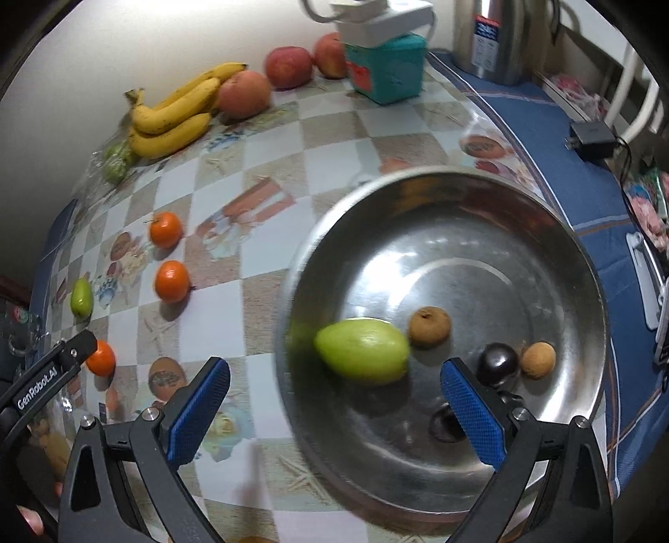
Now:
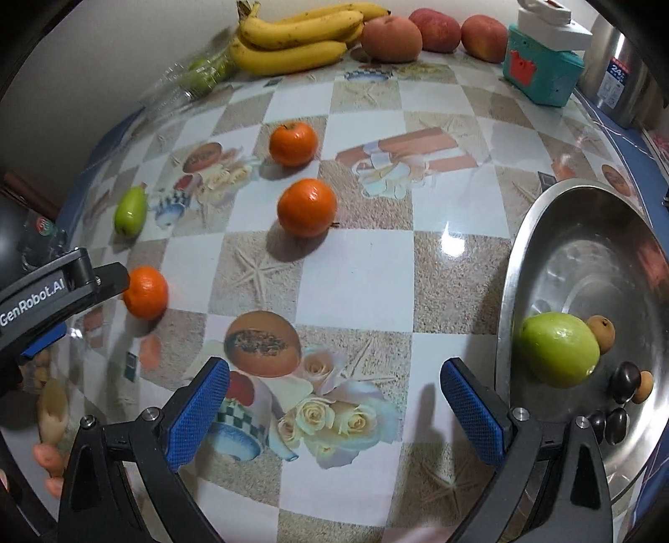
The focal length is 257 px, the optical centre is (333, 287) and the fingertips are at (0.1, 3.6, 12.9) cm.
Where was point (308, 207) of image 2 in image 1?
[168, 284]
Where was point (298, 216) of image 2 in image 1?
[163, 292]
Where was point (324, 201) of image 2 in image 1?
[177, 276]
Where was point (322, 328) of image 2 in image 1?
[194, 362]
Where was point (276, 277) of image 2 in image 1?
[167, 332]
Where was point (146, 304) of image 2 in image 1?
[103, 366]
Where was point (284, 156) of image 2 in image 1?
[159, 243]
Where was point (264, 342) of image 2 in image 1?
[167, 378]
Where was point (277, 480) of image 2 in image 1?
[195, 475]
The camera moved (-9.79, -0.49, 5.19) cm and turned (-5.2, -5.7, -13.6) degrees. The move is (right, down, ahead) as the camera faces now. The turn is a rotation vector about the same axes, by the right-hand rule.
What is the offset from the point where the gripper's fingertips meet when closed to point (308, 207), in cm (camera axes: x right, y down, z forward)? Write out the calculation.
Same point in image 1: (168, 284)
Lens distortion: too large to triangulate
Depth ≈ 13.5 cm
Right of the camera = (x - centre x) · depth / focal length = (308 - 333) · 13.5 / 257 = -1.3 cm
Down from the camera = (y - centre y) · depth / focal length = (207 - 287) · 13.5 / 257 = -4.2 cm
Offset = (right, down, depth) - fingertips = (-1.3, -4.2, 13.5) - (0.1, 3.6, 12.9) = (-1.4, -7.8, 0.6) cm
Would the fingertips close on that exact spot? no
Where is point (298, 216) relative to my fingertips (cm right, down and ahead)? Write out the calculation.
Same point in image 1: (163, 292)
Lens distortion: too large to triangulate
Depth ≈ 13.8 cm
Right of the camera = (x - centre x) · depth / focal length = (298 - 333) · 13.8 / 257 = -1.9 cm
Down from the camera = (y - centre y) · depth / focal length = (216 - 287) · 13.8 / 257 = -3.8 cm
Offset = (right, down, depth) - fingertips = (-1.9, -3.8, 13.8) - (0.1, 3.6, 12.9) = (-2.0, -7.4, 0.9) cm
Would the fingertips close on that exact spot? no
